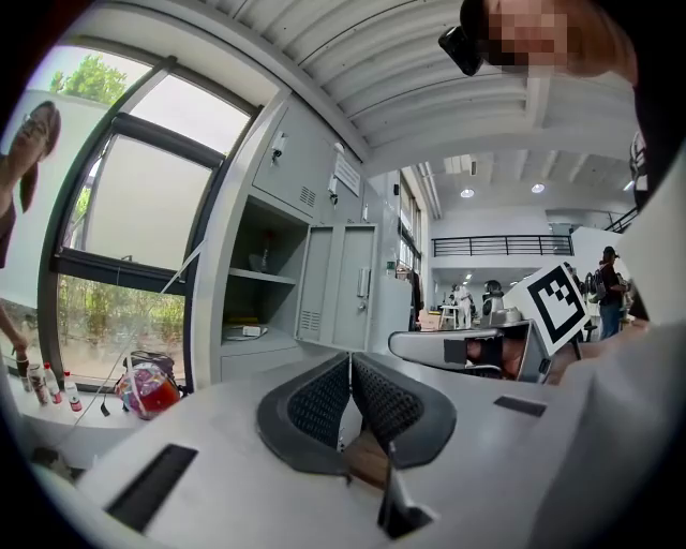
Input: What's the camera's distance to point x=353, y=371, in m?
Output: 0.099 m.
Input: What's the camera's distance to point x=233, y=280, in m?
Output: 0.704 m.
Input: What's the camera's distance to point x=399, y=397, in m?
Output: 0.063 m.
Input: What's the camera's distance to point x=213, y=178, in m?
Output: 0.786 m.
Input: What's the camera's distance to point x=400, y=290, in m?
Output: 1.203 m.
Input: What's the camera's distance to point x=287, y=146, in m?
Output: 0.477 m.
